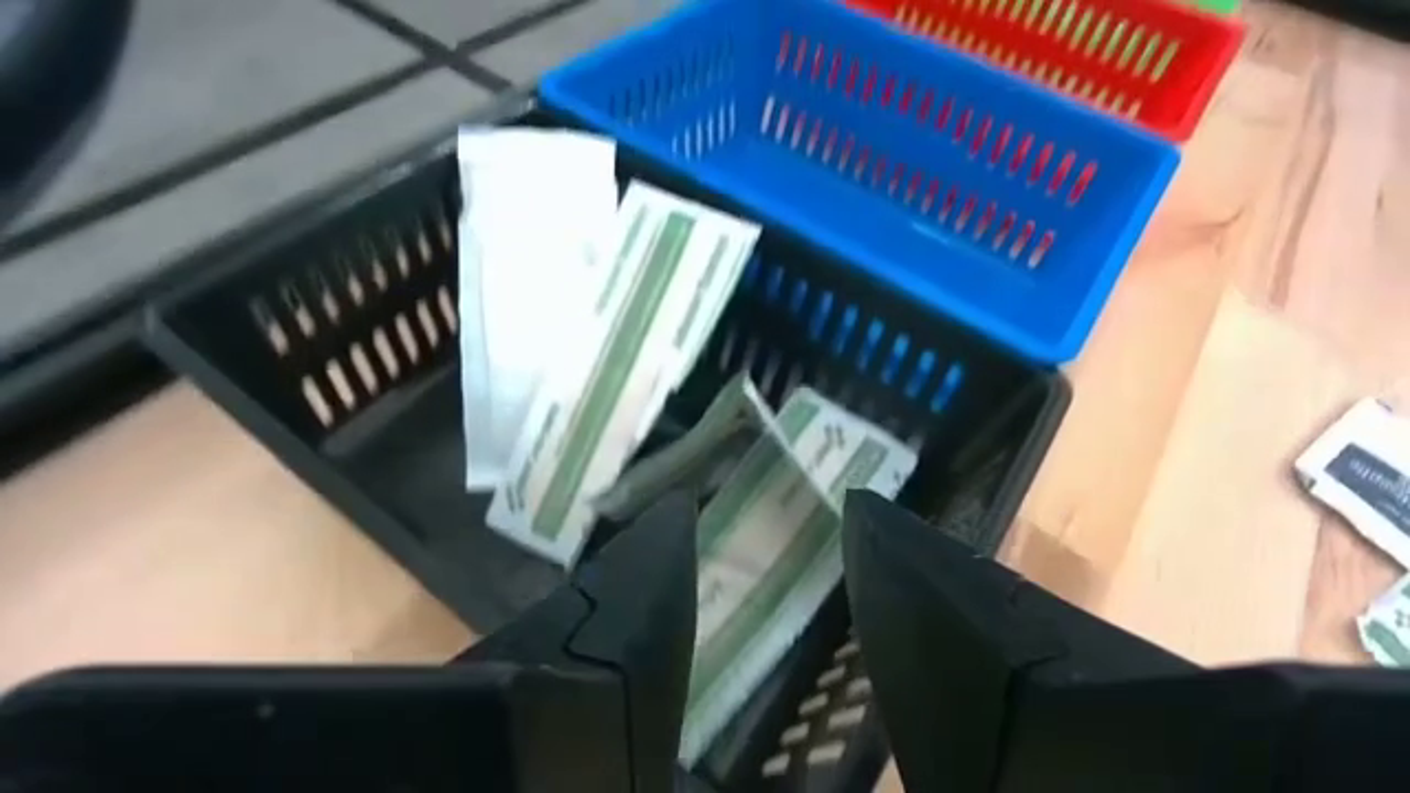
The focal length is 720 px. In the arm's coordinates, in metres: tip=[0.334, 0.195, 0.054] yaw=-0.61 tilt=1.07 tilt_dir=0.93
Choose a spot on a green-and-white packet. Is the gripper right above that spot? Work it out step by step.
Green-and-white packet: pixel (684, 245)
Going straight down, the gripper lands at: (744, 657)
Offset right in the image ≈ -0.016 m
Offset up in the image ≈ 0.084 m
Image right, in the arm's axes = (cos(yaw), sin(yaw)) = (cos(-0.61), sin(-0.61)) = (0.820, -0.573)
Image up, in the arm's axes = (-sin(yaw), cos(yaw)) = (0.573, 0.820)
Move = offset right × image right + offset up × image up = -0.016 × (0.820, -0.573) + 0.084 × (0.573, 0.820) = (0.035, 0.078) m
Target = tip + move = (0.334, 0.195) + (0.035, 0.078) = (0.369, 0.273) m
Length of the move = √(0.035² + 0.078²) = 0.085 m
Lined up (within 0.02 m)? 0.085 ≥ 0.02, so no
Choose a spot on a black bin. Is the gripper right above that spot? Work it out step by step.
Black bin: pixel (305, 331)
Going straight down, the gripper lands at: (744, 657)
Offset right in the image ≈ -0.102 m
Offset up in the image ≈ 0.062 m
Image right, in the arm's axes = (cos(yaw), sin(yaw)) = (cos(-0.61), sin(-0.61)) = (0.820, -0.573)
Image up, in the arm's axes = (-sin(yaw), cos(yaw)) = (0.573, 0.820)
Move = offset right × image right + offset up × image up = -0.102 × (0.820, -0.573) + 0.062 × (0.573, 0.820) = (-0.048, 0.109) m
Target = tip + move = (0.334, 0.195) + (-0.048, 0.109) = (0.286, 0.304) m
Length of the move = √((-0.048)² + 0.109²) = 0.119 m
Lined up (within 0.02 m)? 0.119 ≥ 0.02, so no
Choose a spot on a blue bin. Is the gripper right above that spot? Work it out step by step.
Blue bin: pixel (957, 179)
Going straight down, the gripper lands at: (744, 657)
Offset right in the image ≈ 0.077 m
Offset up in the image ≈ 0.162 m
Image right, in the arm's axes = (cos(yaw), sin(yaw)) = (cos(-0.61), sin(-0.61)) = (0.820, -0.573)
Image up, in the arm's axes = (-sin(yaw), cos(yaw)) = (0.573, 0.820)
Move = offset right × image right + offset up × image up = 0.077 × (0.820, -0.573) + 0.162 × (0.573, 0.820) = (0.156, 0.089) m
Target = tip + move = (0.334, 0.195) + (0.156, 0.089) = (0.490, 0.284) m
Length of the move = √(0.156² + 0.089²) = 0.180 m
Lined up (within 0.02 m)? 0.180 ≥ 0.02, so no
